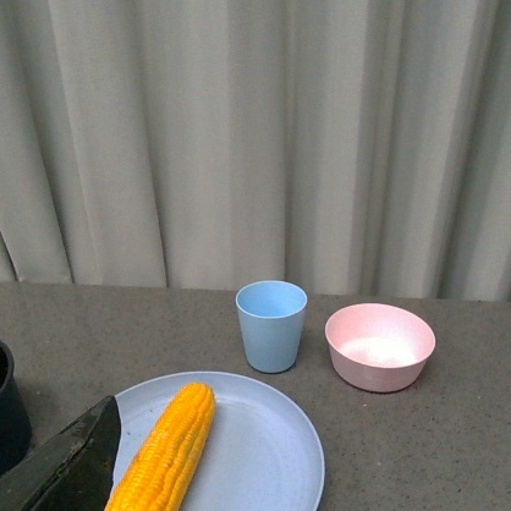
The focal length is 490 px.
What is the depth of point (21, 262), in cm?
71.1
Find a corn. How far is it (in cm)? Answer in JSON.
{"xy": [143, 506], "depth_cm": 34.2}
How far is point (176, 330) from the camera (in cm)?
61.8
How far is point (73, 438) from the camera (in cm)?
8.4
